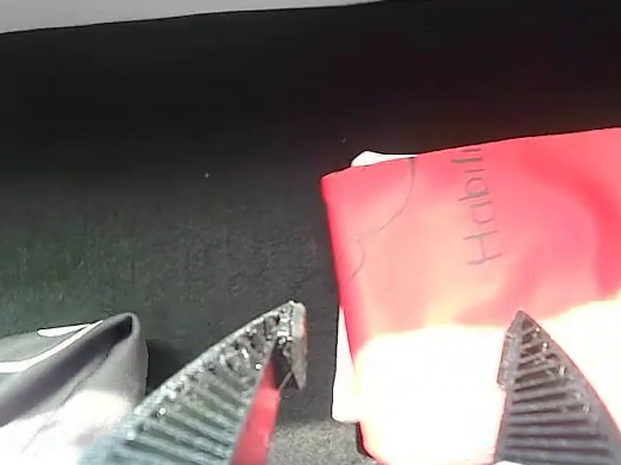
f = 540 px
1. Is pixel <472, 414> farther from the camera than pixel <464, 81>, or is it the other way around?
pixel <464, 81>
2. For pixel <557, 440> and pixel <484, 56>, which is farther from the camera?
pixel <484, 56>
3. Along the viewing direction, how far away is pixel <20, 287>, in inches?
13.2in
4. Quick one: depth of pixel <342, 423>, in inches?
11.7in
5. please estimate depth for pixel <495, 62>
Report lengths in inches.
14.2in
